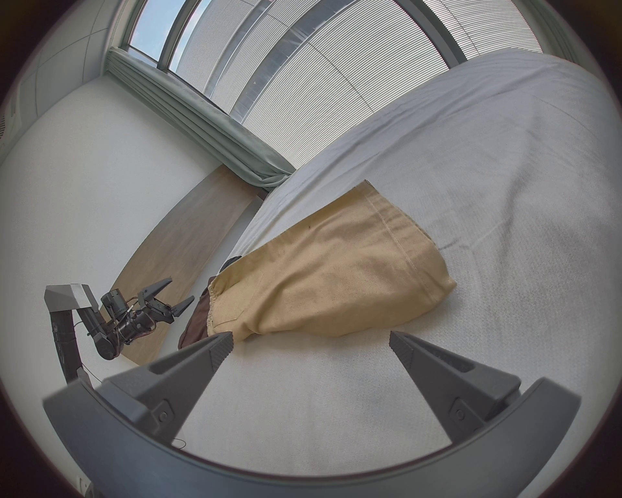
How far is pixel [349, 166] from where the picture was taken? 41.4cm
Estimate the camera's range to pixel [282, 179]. 122.5cm
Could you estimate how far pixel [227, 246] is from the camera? 105.6cm
